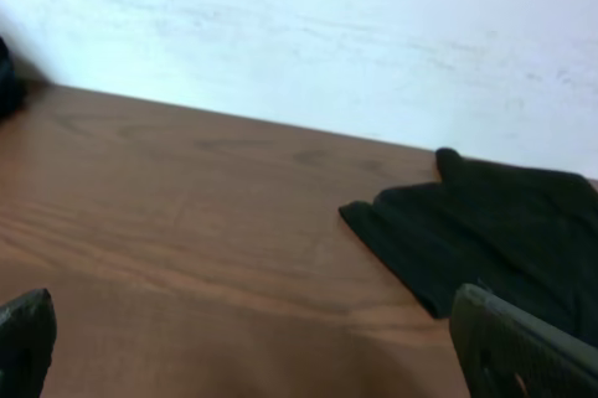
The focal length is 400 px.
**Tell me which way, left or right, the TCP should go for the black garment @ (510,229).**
right

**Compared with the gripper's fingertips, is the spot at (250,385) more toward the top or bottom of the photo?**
bottom

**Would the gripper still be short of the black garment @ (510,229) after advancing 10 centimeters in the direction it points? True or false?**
true

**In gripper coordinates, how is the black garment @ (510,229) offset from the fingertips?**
right 28.0 centimeters, down 16.4 centimeters, forward 29.7 centimeters

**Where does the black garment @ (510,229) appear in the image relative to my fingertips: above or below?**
above

